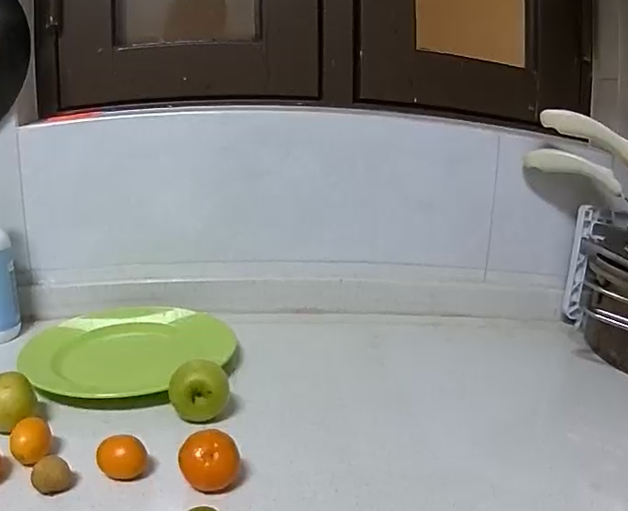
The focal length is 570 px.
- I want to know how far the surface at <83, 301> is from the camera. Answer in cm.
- 66.3 cm
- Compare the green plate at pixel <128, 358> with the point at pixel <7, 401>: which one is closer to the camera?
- The point at pixel <7, 401>
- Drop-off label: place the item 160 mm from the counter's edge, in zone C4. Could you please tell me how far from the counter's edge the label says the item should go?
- The label says it should go 160 mm from the counter's edge.
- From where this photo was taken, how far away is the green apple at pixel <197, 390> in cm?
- 42.3 cm
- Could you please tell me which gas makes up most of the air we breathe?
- Nitrogen gas
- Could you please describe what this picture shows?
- It shows a pale countertop with a green plate and several green, orange and brown fruits on the left, and cookware with light-coloured handles in a rack on the right.
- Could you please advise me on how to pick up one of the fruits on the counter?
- Please grip it gently around its sides so it doesn't bruise or roll away.
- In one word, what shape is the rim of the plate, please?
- Round
